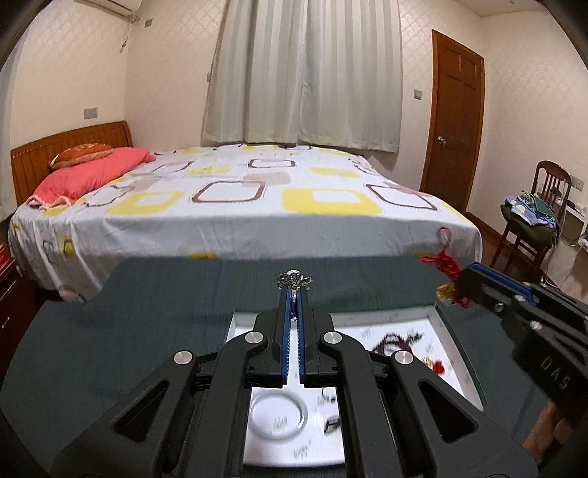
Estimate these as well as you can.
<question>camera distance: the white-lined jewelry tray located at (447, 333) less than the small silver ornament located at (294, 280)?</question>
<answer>no</answer>
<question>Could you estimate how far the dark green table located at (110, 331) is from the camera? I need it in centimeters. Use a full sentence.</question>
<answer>The dark green table located at (110, 331) has a depth from the camera of 26.0 centimeters.</answer>
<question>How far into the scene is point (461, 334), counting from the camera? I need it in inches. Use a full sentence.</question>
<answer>The camera sees point (461, 334) at a depth of 11.3 inches.</answer>
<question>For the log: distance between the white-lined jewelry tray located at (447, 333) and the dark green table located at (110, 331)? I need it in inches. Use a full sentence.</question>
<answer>The white-lined jewelry tray located at (447, 333) and the dark green table located at (110, 331) are 21.3 inches apart.</answer>
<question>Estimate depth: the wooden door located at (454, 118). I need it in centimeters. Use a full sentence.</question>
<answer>The wooden door located at (454, 118) appears at a camera distance of 163.8 centimeters.</answer>
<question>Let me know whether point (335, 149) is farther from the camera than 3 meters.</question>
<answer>no</answer>
